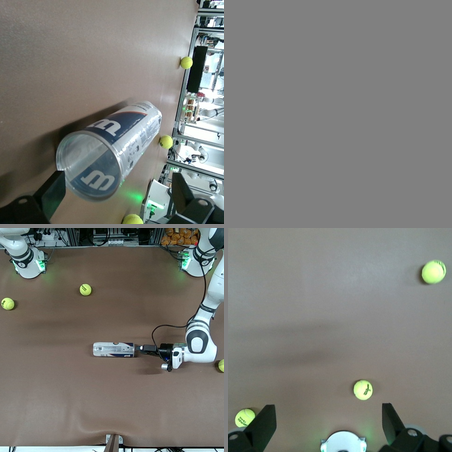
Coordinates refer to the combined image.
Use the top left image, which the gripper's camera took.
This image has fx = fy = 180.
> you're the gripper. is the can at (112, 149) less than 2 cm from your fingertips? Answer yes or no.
No.
